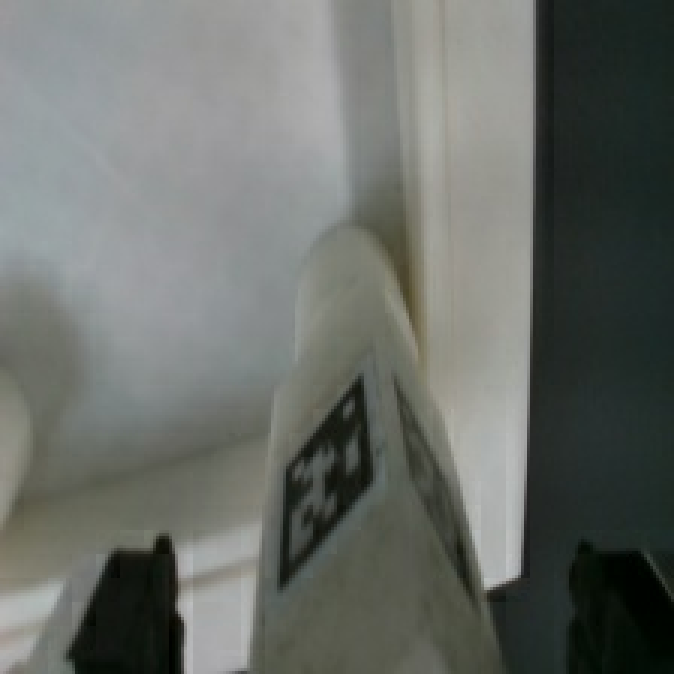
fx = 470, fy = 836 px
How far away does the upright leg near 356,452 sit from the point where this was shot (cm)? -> The camera is 8.1 cm from the upright leg near 356,452.
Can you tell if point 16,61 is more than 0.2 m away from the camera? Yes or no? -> No.
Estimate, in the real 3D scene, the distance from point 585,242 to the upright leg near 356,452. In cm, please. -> Roughly 10.7 cm.
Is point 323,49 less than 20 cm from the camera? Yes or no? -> Yes.
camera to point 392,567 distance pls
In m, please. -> Its depth is about 0.063 m.
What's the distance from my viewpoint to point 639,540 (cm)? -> Roughly 18.5 cm.
